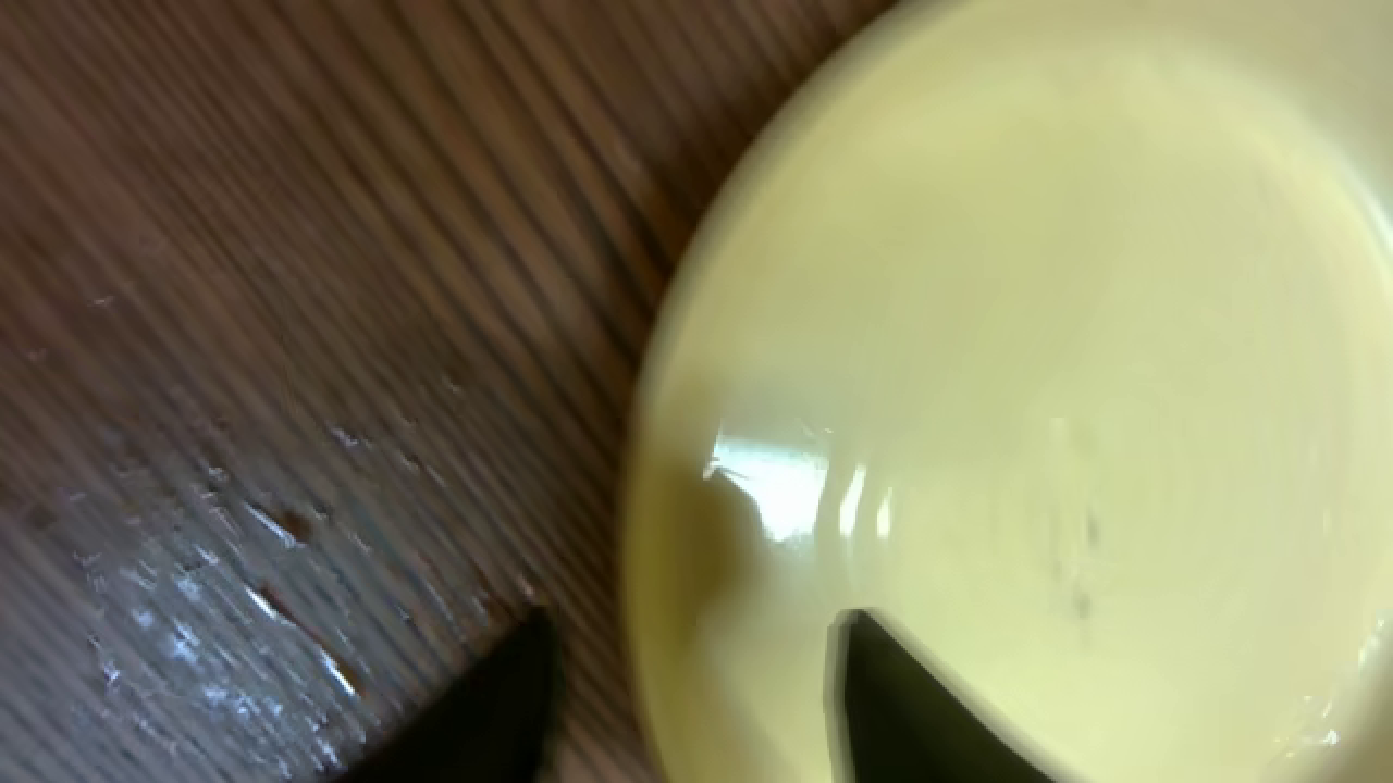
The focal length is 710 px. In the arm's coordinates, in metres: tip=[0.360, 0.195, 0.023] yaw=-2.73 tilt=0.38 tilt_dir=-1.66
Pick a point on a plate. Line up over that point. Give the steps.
Plate: at (1013, 416)
Going straight down, the gripper lands at: (665, 572)
Offset right in the image ~ 0.065 m
Offset up in the image ~ 0.025 m
Image right, in the arm's axes = (cos(yaw), sin(yaw)) = (cos(-2.73), sin(-2.73)) = (-0.916, -0.400)
Image up, in the arm's axes = (-sin(yaw), cos(yaw)) = (0.400, -0.916)
Move = offset right * image right + offset up * image up = 0.065 * (-0.916, -0.400) + 0.025 * (0.400, -0.916) = (-0.050, -0.049) m
Goal = tip + move = (0.360, 0.195) + (-0.050, -0.049) = (0.310, 0.146) m
Length of the move = sqrt((-0.050)**2 + (-0.049)**2) = 0.070 m
Lined up to begin with (within 0.02 m)? 0.070 >= 0.02, so no
